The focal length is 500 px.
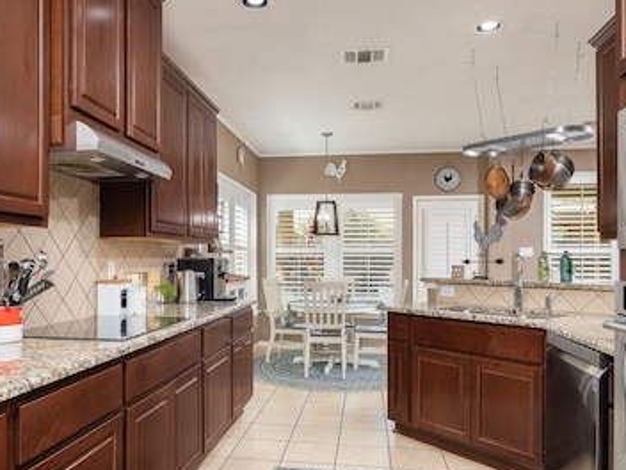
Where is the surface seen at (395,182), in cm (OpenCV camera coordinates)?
(108, -68, 679)

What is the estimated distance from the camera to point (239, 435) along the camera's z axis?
3379mm

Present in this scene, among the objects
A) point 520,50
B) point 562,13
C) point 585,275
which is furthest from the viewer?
point 585,275

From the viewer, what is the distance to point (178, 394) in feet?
7.71

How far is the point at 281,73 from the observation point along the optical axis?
393cm

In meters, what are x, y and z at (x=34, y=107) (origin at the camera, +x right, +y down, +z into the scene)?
(-1.00, -0.45, 1.77)

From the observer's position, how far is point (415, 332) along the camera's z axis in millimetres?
3341

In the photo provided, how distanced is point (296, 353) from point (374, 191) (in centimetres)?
238

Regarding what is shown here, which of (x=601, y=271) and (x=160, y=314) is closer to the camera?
(x=160, y=314)

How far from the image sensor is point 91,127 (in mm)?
2015

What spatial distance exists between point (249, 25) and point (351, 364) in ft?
12.7

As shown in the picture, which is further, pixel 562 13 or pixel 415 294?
pixel 415 294

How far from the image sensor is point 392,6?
2.87 m

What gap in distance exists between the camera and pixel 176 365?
2.32 metres

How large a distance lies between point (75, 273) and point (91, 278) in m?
0.17

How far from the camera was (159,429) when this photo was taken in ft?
6.95

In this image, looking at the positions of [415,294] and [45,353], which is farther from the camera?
[415,294]

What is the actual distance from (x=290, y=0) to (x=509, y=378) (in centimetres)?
239

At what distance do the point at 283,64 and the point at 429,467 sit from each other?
2.88 m

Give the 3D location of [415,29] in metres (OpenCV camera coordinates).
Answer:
(0.61, -1.24, 3.17)

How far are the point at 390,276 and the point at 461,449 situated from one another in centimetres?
374

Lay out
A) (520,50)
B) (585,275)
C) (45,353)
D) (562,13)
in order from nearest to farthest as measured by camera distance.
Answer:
1. (45,353)
2. (562,13)
3. (520,50)
4. (585,275)

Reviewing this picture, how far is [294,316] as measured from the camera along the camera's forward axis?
602cm
